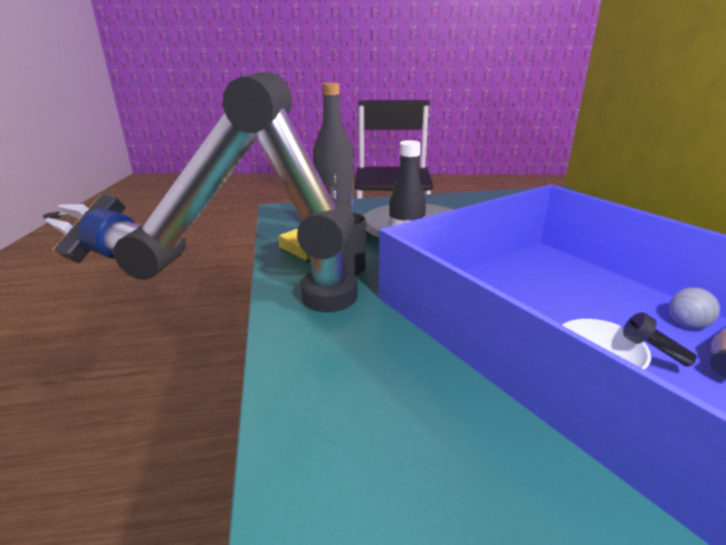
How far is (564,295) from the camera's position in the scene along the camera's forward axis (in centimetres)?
74.5

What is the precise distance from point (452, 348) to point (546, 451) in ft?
0.587

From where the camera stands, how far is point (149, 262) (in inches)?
25.86

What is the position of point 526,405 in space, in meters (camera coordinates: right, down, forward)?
(0.187, 0.152, 0.527)

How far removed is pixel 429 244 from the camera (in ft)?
2.465

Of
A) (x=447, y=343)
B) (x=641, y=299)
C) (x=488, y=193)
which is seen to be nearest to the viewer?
(x=447, y=343)

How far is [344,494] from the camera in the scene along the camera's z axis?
0.433 m

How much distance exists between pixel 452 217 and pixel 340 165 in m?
0.234

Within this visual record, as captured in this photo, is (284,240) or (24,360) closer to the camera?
(284,240)

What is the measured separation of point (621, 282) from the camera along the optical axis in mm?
783

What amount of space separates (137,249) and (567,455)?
23.51 inches

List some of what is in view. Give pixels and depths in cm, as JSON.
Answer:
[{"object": "ball", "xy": [694, 308], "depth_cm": 63.0}, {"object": "bolt", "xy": [647, 332], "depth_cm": 54.1}]

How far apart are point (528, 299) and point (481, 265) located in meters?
0.129

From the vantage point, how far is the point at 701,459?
0.375m

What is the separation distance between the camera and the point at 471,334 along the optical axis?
57.6 centimetres

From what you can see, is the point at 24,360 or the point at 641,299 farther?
the point at 24,360

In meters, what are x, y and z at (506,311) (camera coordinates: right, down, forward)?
(0.160, 0.044, 0.515)

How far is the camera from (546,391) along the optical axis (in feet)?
1.629
